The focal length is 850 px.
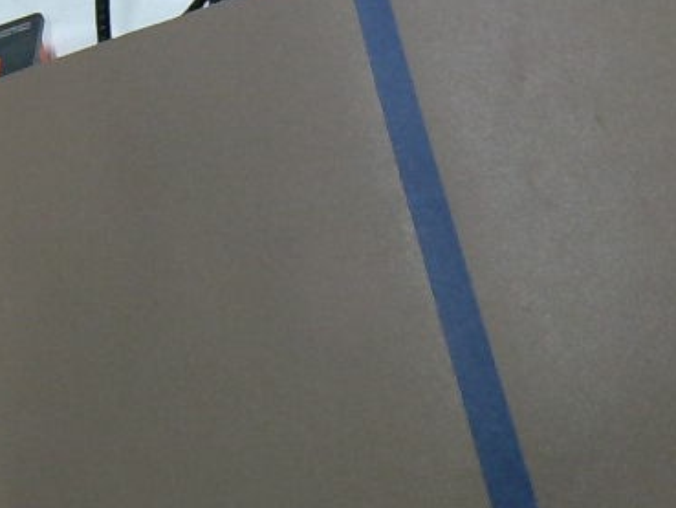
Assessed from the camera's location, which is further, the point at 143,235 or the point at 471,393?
the point at 143,235

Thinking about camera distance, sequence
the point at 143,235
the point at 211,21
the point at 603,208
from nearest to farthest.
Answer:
the point at 603,208 < the point at 143,235 < the point at 211,21

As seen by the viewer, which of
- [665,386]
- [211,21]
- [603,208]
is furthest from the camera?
[211,21]

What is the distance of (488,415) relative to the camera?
20.4 centimetres

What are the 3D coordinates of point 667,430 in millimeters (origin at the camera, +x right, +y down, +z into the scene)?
(76, 41, 194)

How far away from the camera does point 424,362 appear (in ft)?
0.70

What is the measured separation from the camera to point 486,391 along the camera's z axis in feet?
0.68

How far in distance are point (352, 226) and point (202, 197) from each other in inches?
1.81

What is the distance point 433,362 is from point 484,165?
0.06m

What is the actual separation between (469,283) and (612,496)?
62mm

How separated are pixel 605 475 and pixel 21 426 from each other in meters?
0.15

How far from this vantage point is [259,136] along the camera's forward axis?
9.82 inches

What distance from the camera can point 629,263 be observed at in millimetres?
212

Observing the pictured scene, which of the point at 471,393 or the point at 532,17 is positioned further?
the point at 532,17

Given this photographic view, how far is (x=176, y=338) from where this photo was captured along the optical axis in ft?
0.75

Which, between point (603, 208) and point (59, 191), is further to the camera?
point (59, 191)

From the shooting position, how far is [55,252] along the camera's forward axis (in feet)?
0.81

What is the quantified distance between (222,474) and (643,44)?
0.16 m

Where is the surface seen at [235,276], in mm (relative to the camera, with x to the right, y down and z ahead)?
(-28, 6, 233)

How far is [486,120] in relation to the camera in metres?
0.24

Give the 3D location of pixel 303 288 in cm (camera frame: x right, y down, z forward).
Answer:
(-0.9, 0.9, 22.7)

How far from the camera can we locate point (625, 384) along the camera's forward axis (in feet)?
0.66

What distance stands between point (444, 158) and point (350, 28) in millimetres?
54
